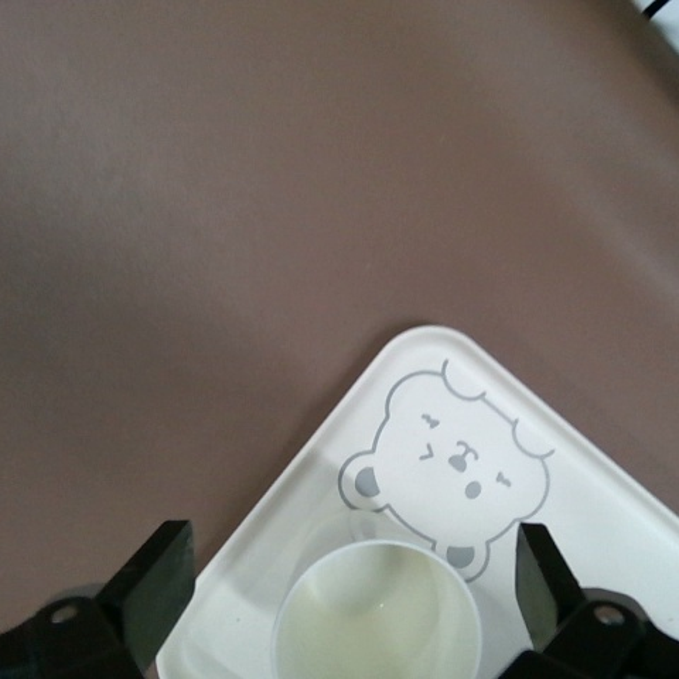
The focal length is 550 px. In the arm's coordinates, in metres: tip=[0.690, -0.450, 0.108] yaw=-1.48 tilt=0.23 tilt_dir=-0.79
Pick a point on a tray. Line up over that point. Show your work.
Tray: at (640, 553)
Where the gripper would land: (329, 484)
Offset right in the picture ≈ 0.170 m
Offset up in the picture ≈ -0.049 m
Picture right, in the arm's axes = (cos(yaw), sin(yaw)) = (cos(-1.48), sin(-1.48)) = (0.091, -0.996)
Picture up, in the arm's axes = (-sin(yaw), cos(yaw)) = (0.996, 0.091)
Move = offset right * picture right + offset up * picture up = 0.170 * (0.091, -0.996) + (-0.049) * (0.996, 0.091) = (-0.033, -0.174) m
Goal = tip + move = (0.690, -0.450) + (-0.033, -0.174) = (0.657, -0.624) m
Length of the move = sqrt((-0.033)^2 + (-0.174)^2) = 0.177 m
Lined up already (within 0.02 m)? 0.177 >= 0.02, so no
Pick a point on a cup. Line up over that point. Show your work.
Cup: at (378, 623)
Where the gripper would land: (329, 484)
Offset right in the picture ≈ 0.022 m
Offset up in the picture ≈ -0.068 m
Picture right, in the arm's axes = (cos(yaw), sin(yaw)) = (cos(-1.48), sin(-1.48)) = (0.091, -0.996)
Picture up, in the arm's axes = (-sin(yaw), cos(yaw)) = (0.996, 0.091)
Move = offset right * picture right + offset up * picture up = 0.022 * (0.091, -0.996) + (-0.068) * (0.996, 0.091) = (-0.066, -0.028) m
Goal = tip + move = (0.690, -0.450) + (-0.066, -0.028) = (0.624, -0.478) m
Length of the move = sqrt((-0.066)^2 + (-0.028)^2) = 0.072 m
Lined up already (within 0.02 m)? 0.072 >= 0.02, so no
